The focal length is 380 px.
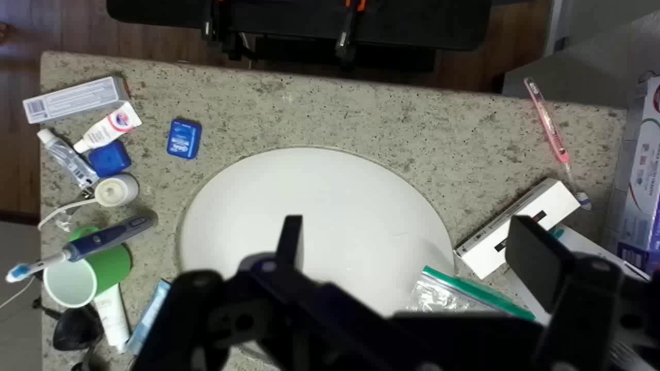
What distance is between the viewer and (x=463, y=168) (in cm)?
53.6

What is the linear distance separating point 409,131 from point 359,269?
0.229 metres

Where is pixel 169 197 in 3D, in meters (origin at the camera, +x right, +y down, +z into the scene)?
(-0.244, 0.016, 0.565)

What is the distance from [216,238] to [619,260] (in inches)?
21.28

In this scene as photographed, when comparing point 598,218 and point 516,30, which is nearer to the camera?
point 598,218

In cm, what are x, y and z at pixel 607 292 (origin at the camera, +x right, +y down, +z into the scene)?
(6.9, 2.7, 9.5)

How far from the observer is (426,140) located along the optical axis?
1.749 feet

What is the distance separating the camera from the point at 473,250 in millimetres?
518

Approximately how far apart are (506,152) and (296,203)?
0.309m

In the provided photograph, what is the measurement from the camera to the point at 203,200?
1.891 ft

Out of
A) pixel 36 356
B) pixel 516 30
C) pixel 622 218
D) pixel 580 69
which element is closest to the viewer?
pixel 622 218

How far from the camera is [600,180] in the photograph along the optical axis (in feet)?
1.733

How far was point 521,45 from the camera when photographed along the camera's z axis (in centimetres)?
134.5

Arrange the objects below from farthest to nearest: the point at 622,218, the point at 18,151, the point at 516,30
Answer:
the point at 18,151 > the point at 516,30 > the point at 622,218

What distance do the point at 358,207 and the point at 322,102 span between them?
0.537 feet

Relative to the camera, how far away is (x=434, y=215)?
0.562 m

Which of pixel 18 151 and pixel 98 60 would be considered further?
pixel 18 151

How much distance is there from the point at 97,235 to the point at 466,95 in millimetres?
510

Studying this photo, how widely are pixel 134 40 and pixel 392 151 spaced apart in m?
1.358

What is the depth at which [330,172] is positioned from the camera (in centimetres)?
55.8

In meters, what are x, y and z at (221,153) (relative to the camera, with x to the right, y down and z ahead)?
(-0.161, -0.047, 0.550)

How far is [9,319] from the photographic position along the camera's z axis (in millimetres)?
687
